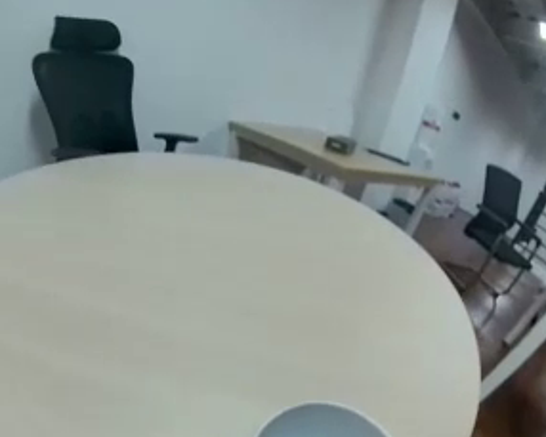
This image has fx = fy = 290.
Is the spot at (296, 126) more distant from the camera than 1.4 m? Yes.
Need the closer of the spot at (138, 252) and the black office chair located at (86, 84) to the camera. The spot at (138, 252).
From this vantage point, how far off is the spot at (287, 378)? 0.200 m.
If you measured straight from the spot at (296, 126) to the spot at (287, 378) with a ruler, what would you get? 1.934 m.
Kindly provide the distance between the black office chair located at (86, 84) and the spot at (153, 83). 0.351 m.
